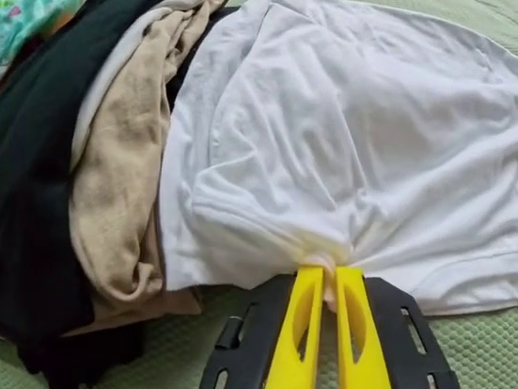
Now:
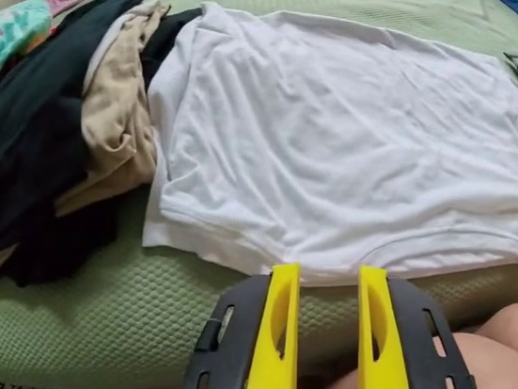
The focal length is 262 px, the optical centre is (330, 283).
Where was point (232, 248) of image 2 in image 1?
hidden
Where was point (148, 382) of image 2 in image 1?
out of view
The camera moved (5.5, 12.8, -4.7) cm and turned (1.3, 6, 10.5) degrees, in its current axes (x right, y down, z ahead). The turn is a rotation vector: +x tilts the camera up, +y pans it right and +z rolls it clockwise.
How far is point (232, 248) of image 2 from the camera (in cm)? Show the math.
In image 1: hidden, so can't triangulate
Depth by eye ≈ 21.5 cm
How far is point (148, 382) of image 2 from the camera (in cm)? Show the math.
In image 1: out of view, so can't triangulate
Depth by eye ≈ 23.1 cm
